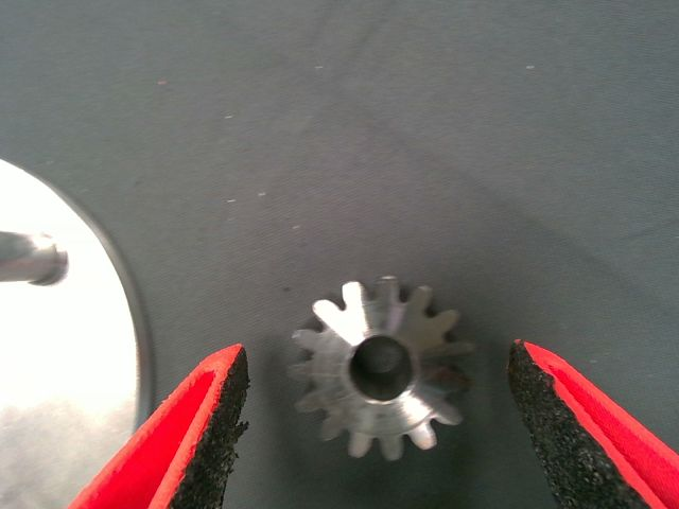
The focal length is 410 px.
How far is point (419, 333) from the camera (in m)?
0.091
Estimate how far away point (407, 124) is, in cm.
11.8
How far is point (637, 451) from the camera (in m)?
0.064
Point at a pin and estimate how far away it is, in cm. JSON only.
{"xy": [31, 259], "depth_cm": 10.4}
